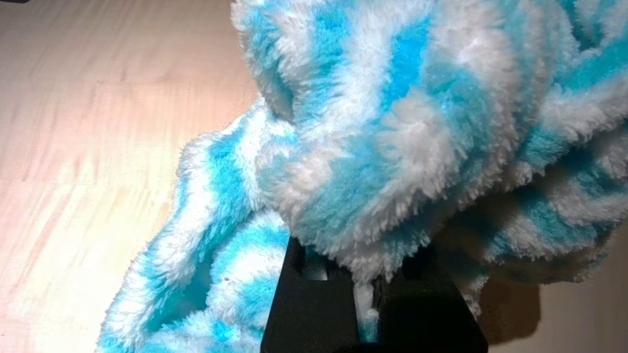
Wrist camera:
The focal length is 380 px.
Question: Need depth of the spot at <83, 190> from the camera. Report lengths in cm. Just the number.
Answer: 37.9

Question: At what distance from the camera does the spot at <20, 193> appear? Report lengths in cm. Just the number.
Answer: 37.0

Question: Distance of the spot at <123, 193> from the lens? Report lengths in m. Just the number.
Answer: 0.383

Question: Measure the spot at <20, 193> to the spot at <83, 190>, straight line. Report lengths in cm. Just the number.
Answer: 5.7

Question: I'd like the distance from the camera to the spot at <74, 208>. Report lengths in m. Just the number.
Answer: 0.370

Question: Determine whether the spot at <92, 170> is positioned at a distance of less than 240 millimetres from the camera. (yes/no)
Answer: No

